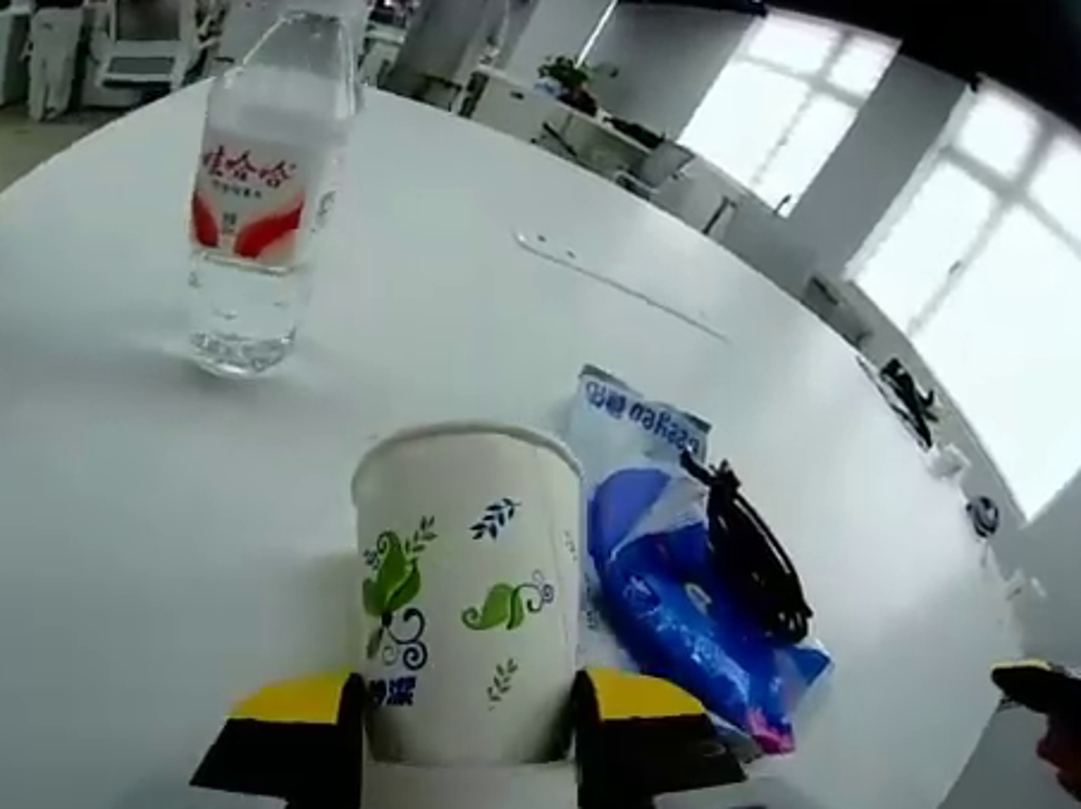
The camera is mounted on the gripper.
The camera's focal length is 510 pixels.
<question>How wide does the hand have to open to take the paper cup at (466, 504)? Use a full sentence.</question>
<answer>The estimated width of the paper cup at (466, 504) is 0.05 meters.</answer>
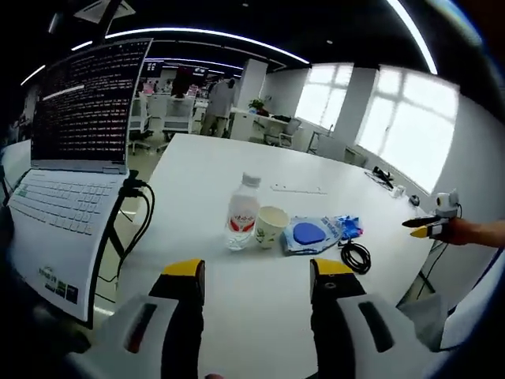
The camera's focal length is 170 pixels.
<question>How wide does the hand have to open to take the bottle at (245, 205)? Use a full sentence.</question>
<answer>The estimated width of the bottle at (245, 205) is 0.05 meters.</answer>
